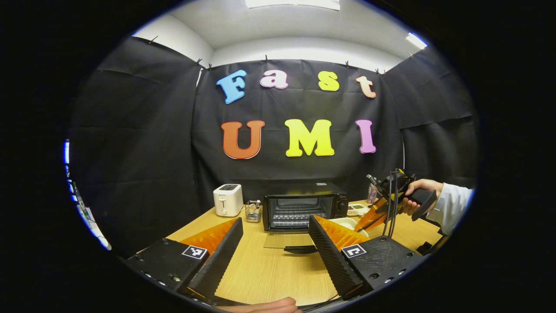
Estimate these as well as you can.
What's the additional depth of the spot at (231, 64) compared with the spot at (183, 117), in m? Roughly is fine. 0.14 m
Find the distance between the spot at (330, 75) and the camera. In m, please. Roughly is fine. 0.91 m
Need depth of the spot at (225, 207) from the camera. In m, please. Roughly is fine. 0.63 m
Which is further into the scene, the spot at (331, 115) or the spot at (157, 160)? The spot at (331, 115)
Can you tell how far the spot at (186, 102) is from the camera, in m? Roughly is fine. 0.79 m
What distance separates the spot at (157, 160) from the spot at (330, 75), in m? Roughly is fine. 1.46 m
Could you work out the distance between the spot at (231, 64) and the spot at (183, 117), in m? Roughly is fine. 0.70 m
